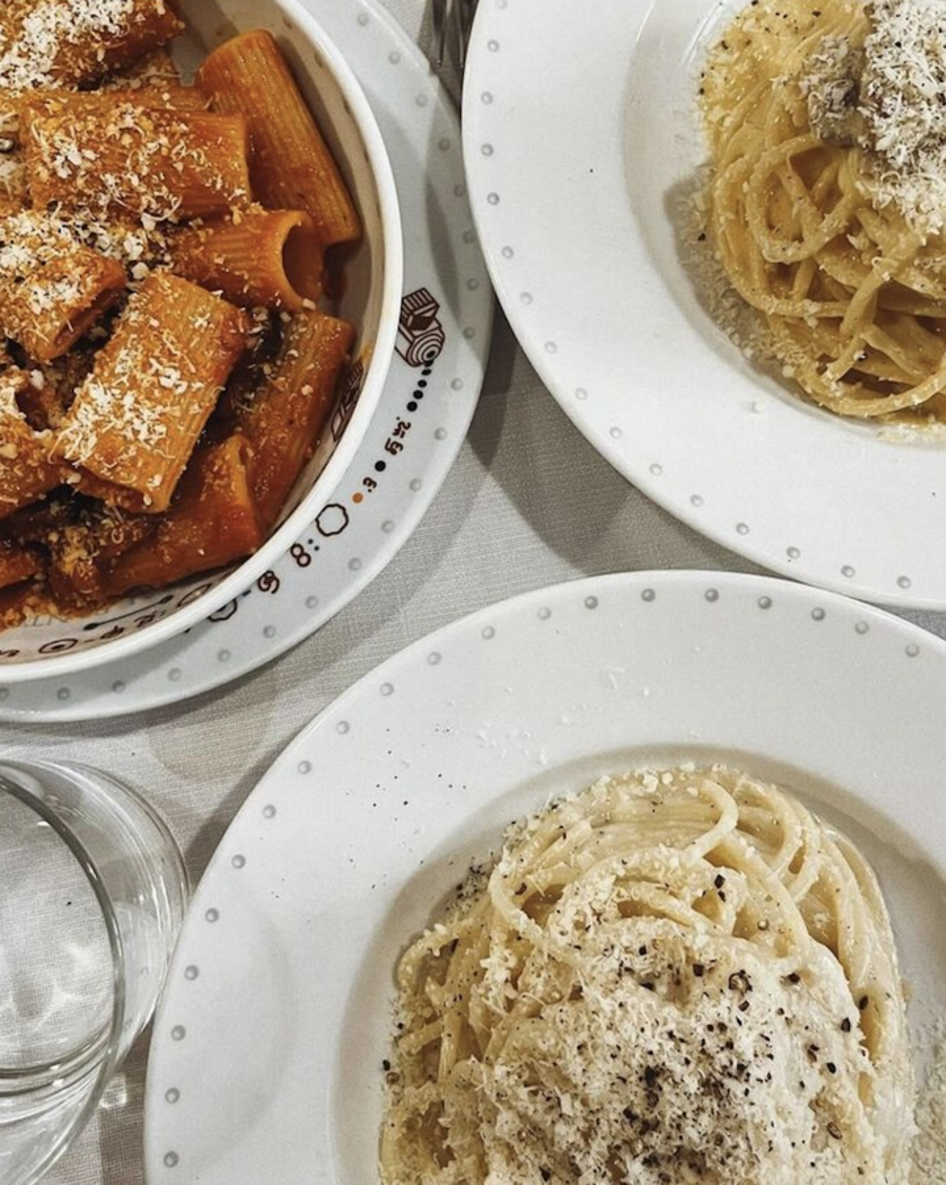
In camera coordinates, the surface at column 97, row 558 has a depth of 38.3 cm.
The pasta tube near column 153, row 390 lies at roughly 36.7 cm from the camera.
The straight-line distance between the surface at column 689, row 832 and the surface at column 97, row 558 is 14.7 cm.
